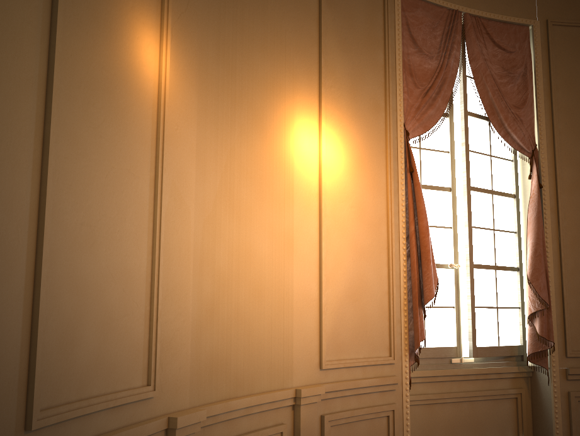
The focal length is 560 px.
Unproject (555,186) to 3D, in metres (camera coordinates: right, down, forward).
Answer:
(2.17, -0.26, 4.50)

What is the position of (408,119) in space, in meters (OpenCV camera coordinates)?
(0.87, -0.72, 4.12)

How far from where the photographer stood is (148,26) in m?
2.31

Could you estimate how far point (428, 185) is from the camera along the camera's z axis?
440 cm

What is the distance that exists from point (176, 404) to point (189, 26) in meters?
1.67

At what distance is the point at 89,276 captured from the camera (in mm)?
1846

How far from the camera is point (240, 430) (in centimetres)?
270

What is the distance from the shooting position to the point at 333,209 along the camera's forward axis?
354 centimetres

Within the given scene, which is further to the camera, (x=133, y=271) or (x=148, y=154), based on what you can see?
(x=148, y=154)

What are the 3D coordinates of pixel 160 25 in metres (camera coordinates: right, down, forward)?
(-0.54, -0.80, 2.40)

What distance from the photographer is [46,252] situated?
5.25ft

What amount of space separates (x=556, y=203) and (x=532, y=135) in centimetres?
59

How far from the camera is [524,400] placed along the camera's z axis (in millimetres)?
4376

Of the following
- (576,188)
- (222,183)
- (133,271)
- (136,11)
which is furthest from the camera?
(576,188)

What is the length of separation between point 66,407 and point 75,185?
68cm

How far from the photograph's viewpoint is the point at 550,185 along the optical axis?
450cm

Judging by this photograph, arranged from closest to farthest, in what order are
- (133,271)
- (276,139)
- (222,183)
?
(133,271) < (222,183) < (276,139)

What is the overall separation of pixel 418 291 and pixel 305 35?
1.85 meters

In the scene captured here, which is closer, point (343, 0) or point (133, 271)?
point (133, 271)

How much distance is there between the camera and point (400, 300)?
12.6 ft

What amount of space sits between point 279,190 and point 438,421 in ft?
7.39

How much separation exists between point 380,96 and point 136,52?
2.18 meters
